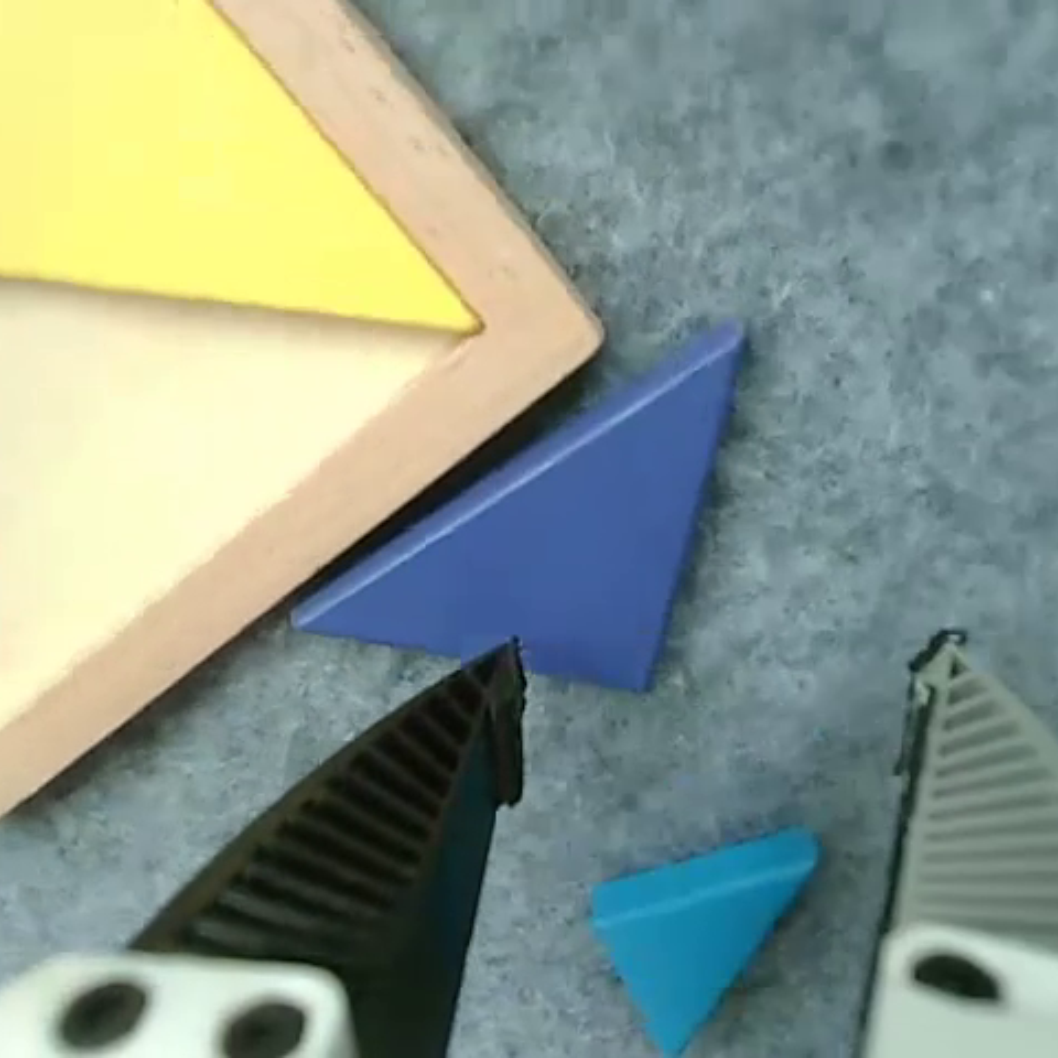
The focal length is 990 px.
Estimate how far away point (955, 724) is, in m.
0.10
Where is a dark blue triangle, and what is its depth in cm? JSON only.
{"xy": [556, 554], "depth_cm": 12.1}
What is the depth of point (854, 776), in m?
0.14
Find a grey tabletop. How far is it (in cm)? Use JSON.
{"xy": [1008, 265], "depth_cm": 11.2}
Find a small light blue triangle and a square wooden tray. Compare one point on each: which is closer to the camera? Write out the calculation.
Small light blue triangle: at (699, 929), depth ≈ 14.4 cm
Square wooden tray: at (534, 331), depth ≈ 10.9 cm
Compare the depths: 10.9 < 14.4
Closer: square wooden tray
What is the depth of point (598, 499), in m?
0.12
